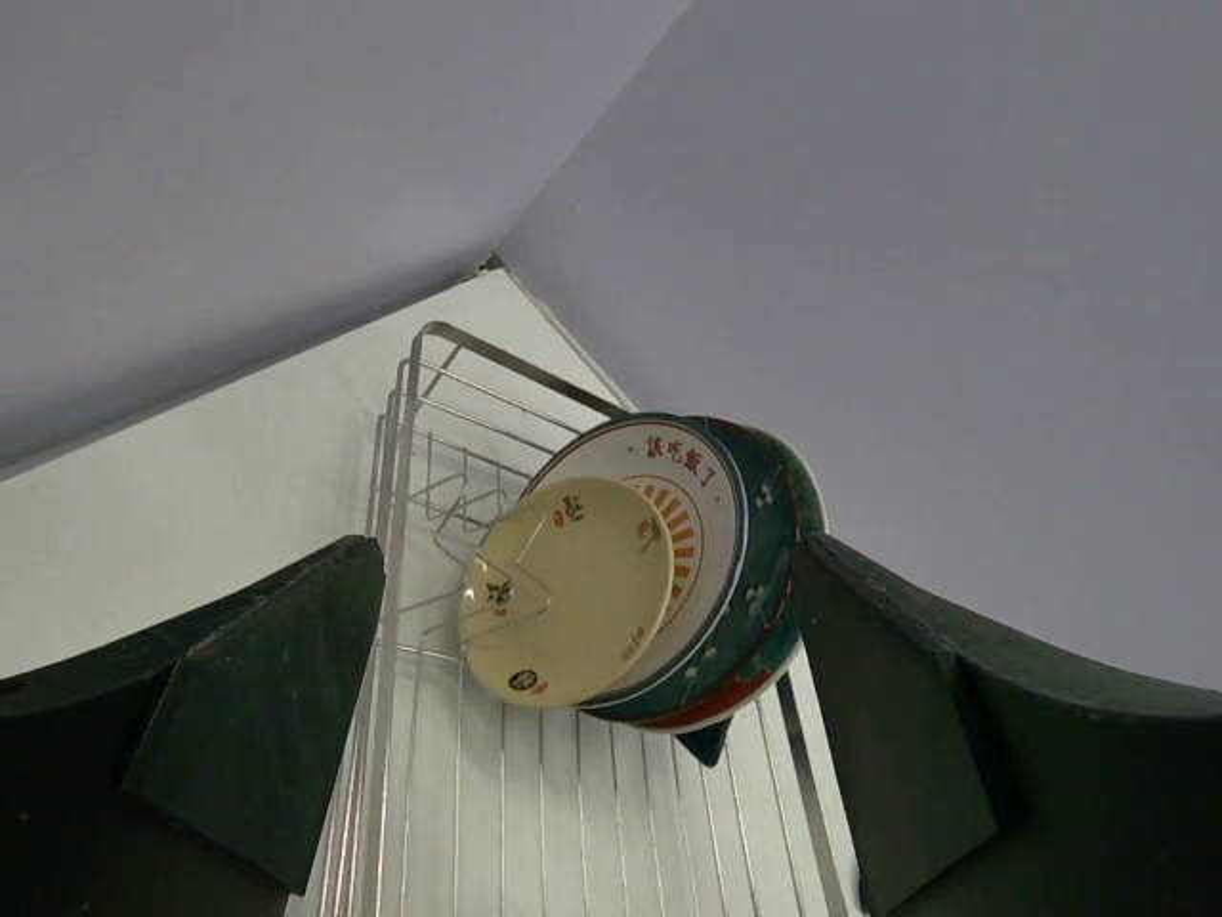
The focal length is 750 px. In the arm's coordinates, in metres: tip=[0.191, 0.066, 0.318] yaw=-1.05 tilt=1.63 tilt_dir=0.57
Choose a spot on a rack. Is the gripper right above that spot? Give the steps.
Rack: pixel (411, 497)
Spot straight below the gripper: (152, 883)
Error right in the image ≈ 0.071 m
Error up in the image ≈ 0.258 m
Image right, in the arm's axes = (cos(yaw), sin(yaw)) = (cos(-1.05), sin(-1.05)) = (0.498, -0.867)
Image up, in the arm's axes = (-sin(yaw), cos(yaw)) = (0.867, 0.498)
Move = error right × image right + error up × image up = 0.071 × (0.498, -0.867) + 0.258 × (0.867, 0.498) = (0.259, 0.067) m
Goal = tip + move = (0.191, 0.066) + (0.259, 0.067) = (0.450, 0.133) m
Length of the move = √(0.259² + 0.067²) = 0.268 m
Lined up (within 0.02 m)? 0.268 ≥ 0.02, so no
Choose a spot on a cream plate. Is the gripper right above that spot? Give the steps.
Cream plate: pixel (569, 593)
Spot straight below the gripper: (152, 883)
Error right in the image ≈ 0.152 m
Error up in the image ≈ 0.169 m
Image right, in the arm's axes = (cos(yaw), sin(yaw)) = (cos(-1.05), sin(-1.05)) = (0.498, -0.867)
Image up, in the arm's axes = (-sin(yaw), cos(yaw)) = (0.867, 0.498)
Move = error right × image right + error up × image up = 0.152 × (0.498, -0.867) + 0.169 × (0.867, 0.498) = (0.222, -0.048) m
Goal = tip + move = (0.191, 0.066) + (0.222, -0.048) = (0.413, 0.018) m
Length of the move = √(0.222² + (-0.048)²) = 0.227 m
Lined up (within 0.02 m)? 0.227 ≥ 0.02, so no
